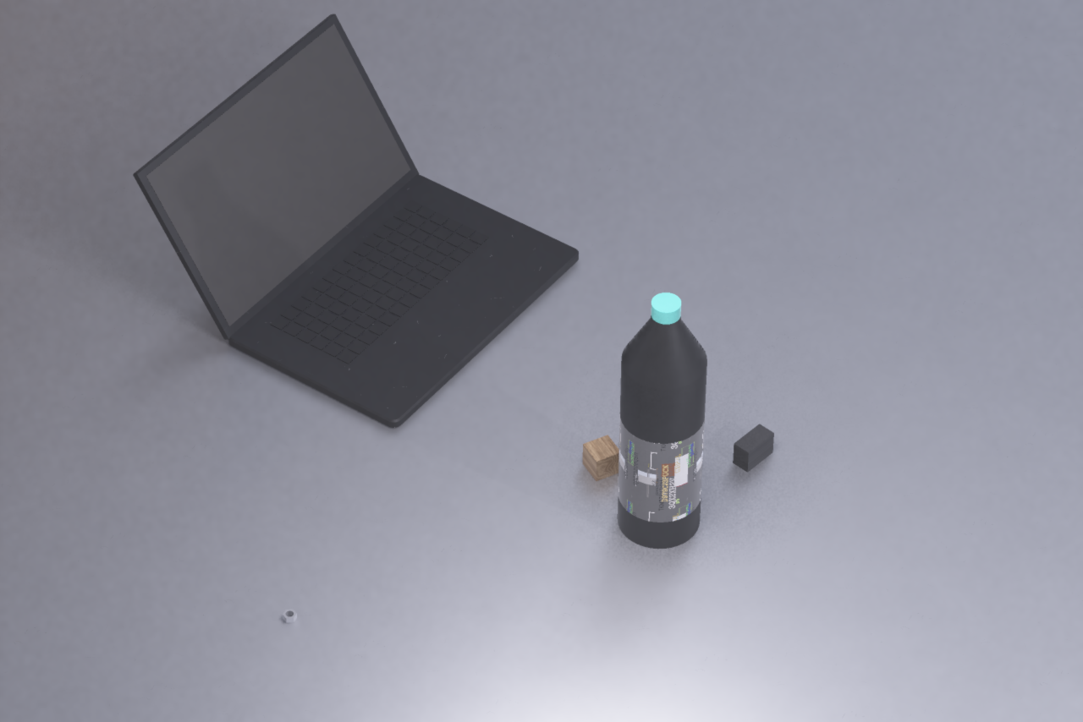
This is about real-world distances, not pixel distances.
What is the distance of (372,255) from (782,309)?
0.471 metres

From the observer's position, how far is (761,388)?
4.188 meters

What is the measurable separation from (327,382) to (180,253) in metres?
0.217

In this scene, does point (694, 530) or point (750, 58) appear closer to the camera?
point (694, 530)

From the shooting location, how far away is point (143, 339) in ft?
13.918

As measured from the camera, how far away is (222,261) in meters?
4.227

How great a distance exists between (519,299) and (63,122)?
63.6 cm

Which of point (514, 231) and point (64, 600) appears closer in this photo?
point (64, 600)

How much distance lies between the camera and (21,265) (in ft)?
14.213

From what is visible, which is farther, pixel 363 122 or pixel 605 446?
pixel 363 122

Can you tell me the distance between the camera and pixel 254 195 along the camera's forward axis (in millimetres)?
4263

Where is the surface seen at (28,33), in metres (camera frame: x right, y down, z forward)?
(-0.628, -0.401, 4.646)

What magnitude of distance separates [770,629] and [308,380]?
0.613 metres

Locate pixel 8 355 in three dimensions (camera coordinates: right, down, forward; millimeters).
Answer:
(-594, -6, 4222)

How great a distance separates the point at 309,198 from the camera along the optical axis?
14.169 feet

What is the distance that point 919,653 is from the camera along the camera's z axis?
389.9 centimetres

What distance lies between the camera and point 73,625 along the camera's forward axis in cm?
392.3
